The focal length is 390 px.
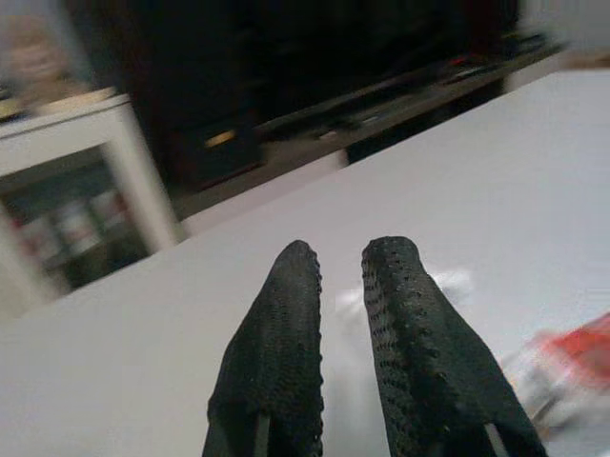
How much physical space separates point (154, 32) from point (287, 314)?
3.044 feet

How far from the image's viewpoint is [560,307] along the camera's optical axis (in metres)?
0.276

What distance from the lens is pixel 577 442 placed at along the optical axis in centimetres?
19.5

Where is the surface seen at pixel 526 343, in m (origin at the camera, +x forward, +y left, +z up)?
(0.252, -0.143, -0.073)

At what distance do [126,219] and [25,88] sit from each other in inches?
14.58

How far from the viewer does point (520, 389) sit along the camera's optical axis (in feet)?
0.726

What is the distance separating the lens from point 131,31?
0.815 m

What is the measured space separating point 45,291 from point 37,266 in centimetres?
5.9

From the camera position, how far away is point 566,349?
0.238 m

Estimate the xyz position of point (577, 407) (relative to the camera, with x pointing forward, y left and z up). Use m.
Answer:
(0.209, -0.146, -0.095)

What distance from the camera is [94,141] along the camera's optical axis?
2.647 feet

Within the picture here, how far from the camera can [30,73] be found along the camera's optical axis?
0.874 m

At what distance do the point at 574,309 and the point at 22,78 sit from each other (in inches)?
43.44

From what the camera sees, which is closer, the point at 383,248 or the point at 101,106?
the point at 383,248

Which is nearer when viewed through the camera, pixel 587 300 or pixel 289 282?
pixel 289 282

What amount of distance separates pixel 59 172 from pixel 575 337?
92.1 centimetres

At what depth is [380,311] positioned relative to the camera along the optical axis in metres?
0.078

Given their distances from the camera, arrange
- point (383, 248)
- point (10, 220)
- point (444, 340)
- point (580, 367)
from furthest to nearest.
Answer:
point (10, 220) > point (580, 367) > point (383, 248) > point (444, 340)

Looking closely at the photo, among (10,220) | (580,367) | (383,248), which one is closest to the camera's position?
(383,248)

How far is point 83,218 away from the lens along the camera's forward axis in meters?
0.864

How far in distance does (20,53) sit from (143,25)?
0.309 meters

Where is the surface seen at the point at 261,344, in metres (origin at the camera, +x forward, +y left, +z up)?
(0.064, 0.008, -0.019)

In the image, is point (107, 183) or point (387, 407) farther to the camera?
point (107, 183)
